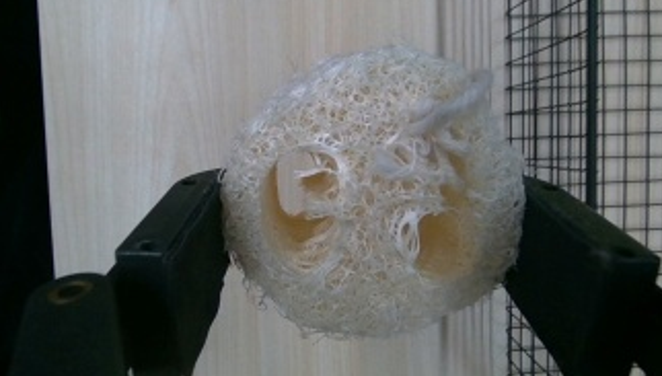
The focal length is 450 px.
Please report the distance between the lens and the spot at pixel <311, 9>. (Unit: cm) 23.1 centimetres
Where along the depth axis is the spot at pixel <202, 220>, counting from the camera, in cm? 7.8 centimetres
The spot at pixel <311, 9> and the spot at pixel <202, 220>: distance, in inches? 7.2 inches
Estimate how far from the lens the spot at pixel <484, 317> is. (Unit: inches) 10.0 inches
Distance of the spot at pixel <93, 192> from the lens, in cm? 23.2 centimetres
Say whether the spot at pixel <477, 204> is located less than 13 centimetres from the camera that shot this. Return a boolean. true
